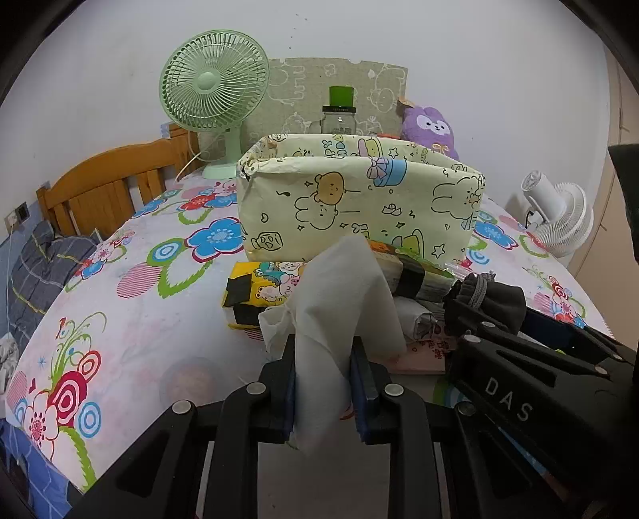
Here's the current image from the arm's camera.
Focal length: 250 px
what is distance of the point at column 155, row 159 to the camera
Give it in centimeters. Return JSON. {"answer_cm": 52.3}
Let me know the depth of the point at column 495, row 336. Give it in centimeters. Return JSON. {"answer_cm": 8.6}
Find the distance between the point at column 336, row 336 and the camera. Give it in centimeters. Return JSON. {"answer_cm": 9.8}
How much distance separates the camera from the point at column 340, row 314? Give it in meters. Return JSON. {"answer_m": 0.100}
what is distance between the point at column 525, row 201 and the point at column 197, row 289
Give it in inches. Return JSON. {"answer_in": 40.1}
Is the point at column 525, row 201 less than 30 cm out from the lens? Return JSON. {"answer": false}
